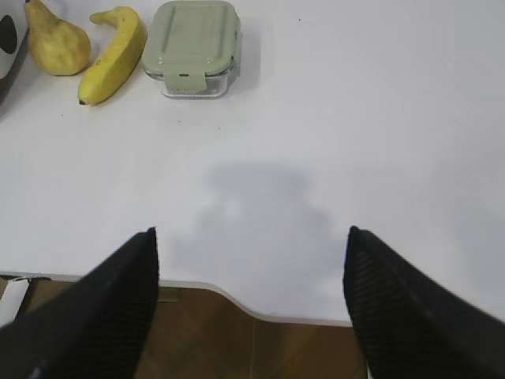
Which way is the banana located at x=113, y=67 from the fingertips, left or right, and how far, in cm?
Left: 15.7cm

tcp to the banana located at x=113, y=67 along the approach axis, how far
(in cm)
Approx. 38.3cm

